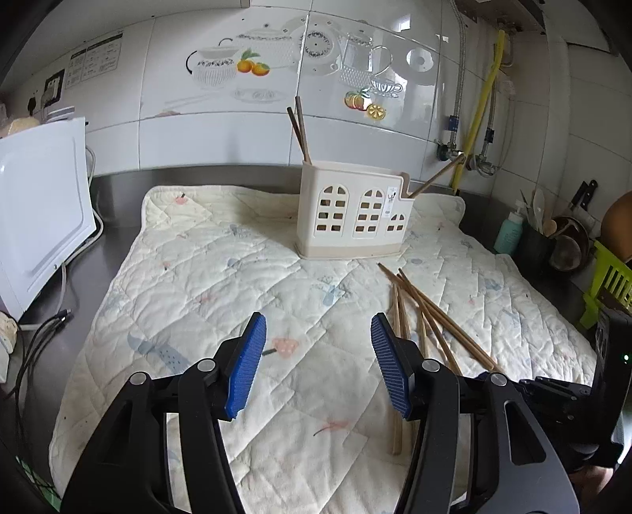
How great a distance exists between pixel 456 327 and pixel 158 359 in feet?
1.09

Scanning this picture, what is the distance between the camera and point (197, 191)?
1.378 feet

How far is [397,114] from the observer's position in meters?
0.47

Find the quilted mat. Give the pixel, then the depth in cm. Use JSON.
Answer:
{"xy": [198, 277], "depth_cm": 29.6}

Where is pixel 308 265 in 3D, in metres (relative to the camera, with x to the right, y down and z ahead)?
(-0.016, 0.013, 0.360)

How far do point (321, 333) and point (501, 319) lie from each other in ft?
0.91

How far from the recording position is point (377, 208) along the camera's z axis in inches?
14.31

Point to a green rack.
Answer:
(612, 281)

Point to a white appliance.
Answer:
(40, 214)

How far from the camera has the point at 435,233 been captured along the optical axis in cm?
55.6

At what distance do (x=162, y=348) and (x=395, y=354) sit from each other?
216mm

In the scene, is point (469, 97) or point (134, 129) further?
point (469, 97)

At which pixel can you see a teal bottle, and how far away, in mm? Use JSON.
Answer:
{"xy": [510, 233], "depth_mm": 505}

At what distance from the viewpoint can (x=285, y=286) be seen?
308 millimetres

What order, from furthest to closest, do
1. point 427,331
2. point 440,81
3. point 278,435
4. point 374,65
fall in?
point 440,81 → point 374,65 → point 427,331 → point 278,435

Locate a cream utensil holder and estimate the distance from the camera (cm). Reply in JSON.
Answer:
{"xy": [350, 214], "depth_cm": 35.5}

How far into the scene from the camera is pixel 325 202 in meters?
0.34

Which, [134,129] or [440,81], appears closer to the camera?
[134,129]

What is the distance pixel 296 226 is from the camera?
473 mm

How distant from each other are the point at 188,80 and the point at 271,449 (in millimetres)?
564

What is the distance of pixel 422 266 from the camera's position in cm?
40.3

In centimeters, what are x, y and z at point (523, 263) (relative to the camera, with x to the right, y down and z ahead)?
(54.6, 1.9, 47.9)
